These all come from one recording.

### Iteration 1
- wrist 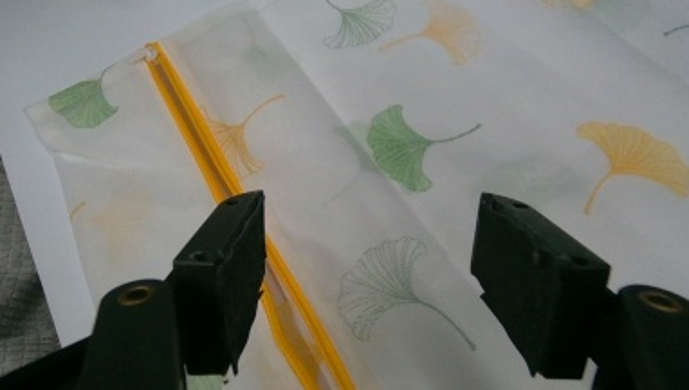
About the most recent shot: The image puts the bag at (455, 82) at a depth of 233mm.

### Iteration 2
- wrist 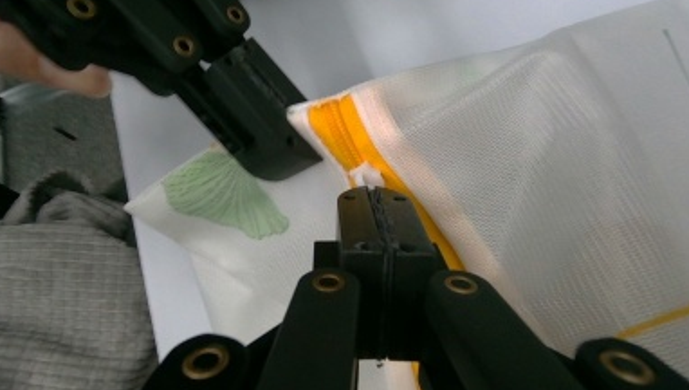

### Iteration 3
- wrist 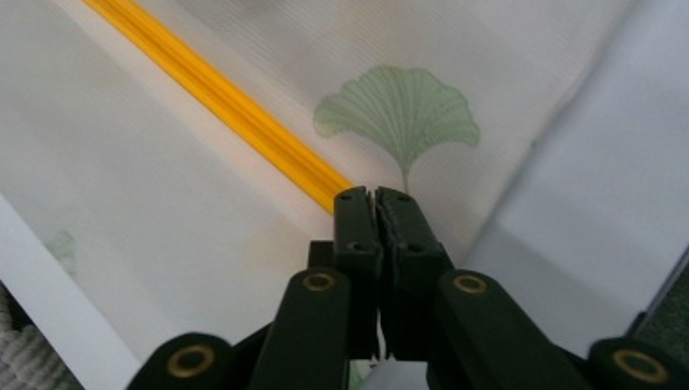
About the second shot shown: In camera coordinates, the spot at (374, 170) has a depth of 135mm.
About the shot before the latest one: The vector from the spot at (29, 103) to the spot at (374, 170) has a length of 1467mm.
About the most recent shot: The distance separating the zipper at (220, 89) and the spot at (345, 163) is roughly 66mm.
